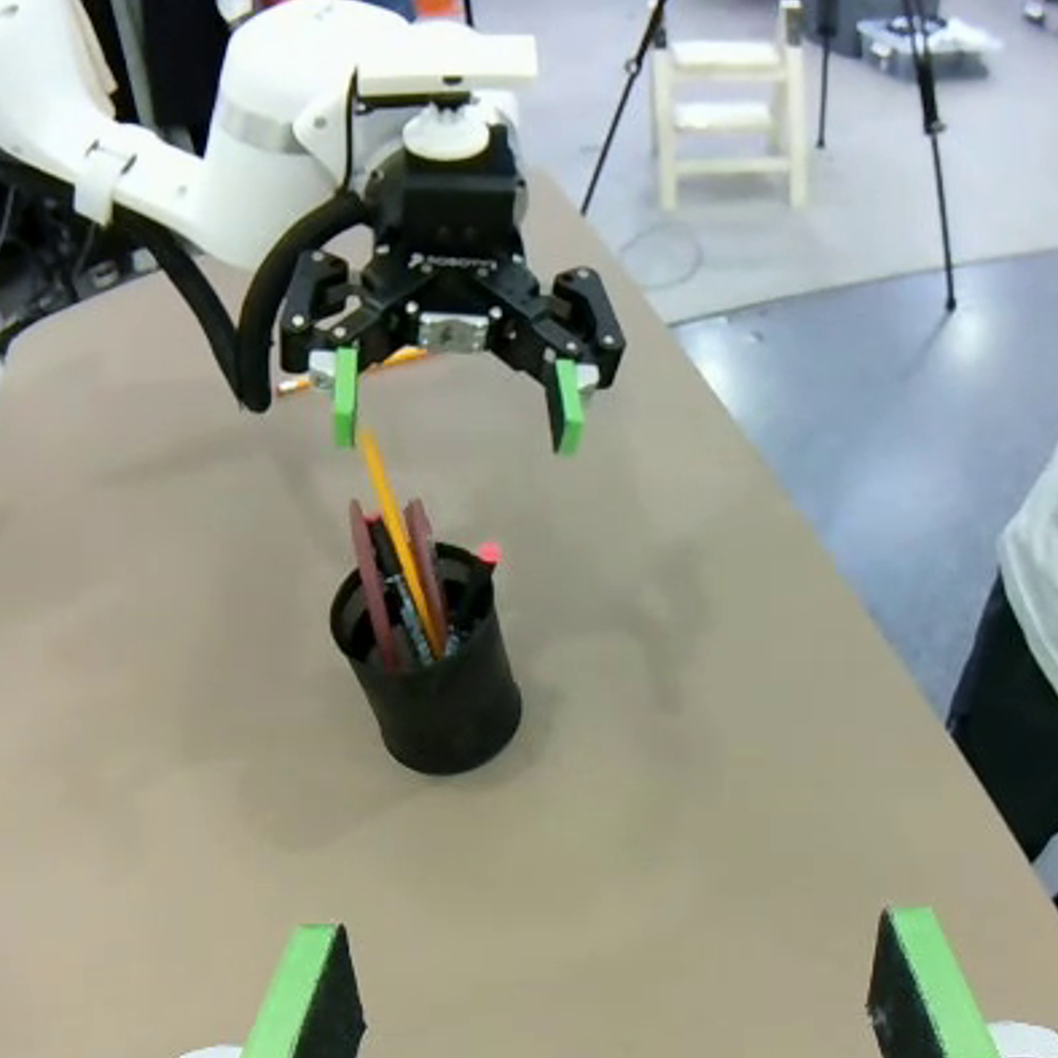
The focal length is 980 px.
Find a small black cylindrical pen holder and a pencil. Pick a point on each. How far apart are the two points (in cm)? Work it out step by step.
Small black cylindrical pen holder: pixel (447, 712), depth ≈ 48.2 cm
Pencil: pixel (393, 516), depth ≈ 47.0 cm
Offset in the image plane ≈ 10.0 cm
Depth offset = 48.2 − 47.0 = 1.2 cm
Distance = √(offset in the image plane² + depth offset²) = √(10.0² + 1.2²) = 10.1 cm
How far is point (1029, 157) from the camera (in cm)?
288.0
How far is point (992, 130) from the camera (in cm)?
302.5
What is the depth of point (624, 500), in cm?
64.0
